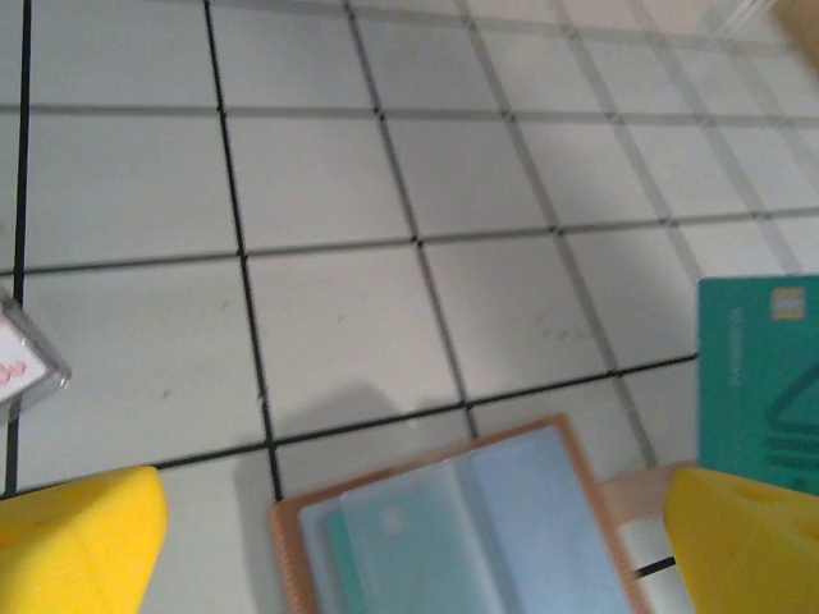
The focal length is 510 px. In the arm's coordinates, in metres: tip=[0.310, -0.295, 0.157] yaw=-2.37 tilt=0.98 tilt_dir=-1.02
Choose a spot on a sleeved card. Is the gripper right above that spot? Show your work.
Sleeved card: at (371, 551)
Where the gripper would land: (312, 537)
Error right in the picture ≈ 0.027 m
Error up in the picture ≈ -0.005 m
Picture right, in the arm's axes = (cos(yaw), sin(yaw)) = (cos(-2.37), sin(-2.37)) = (-0.717, -0.697)
Picture up, in the arm's axes = (-sin(yaw), cos(yaw)) = (0.697, -0.717)
Move = error right * picture right + error up * picture up = 0.027 * (-0.717, -0.697) + (-0.005) * (0.697, -0.717) = (-0.023, -0.015) m
Goal = tip + move = (0.310, -0.295) + (-0.023, -0.015) = (0.287, -0.310) m
Length of the move = sqrt((-0.023)^2 + (-0.015)^2) = 0.027 m
Lined up (within 0.02 m)? 0.027 >= 0.02, so no
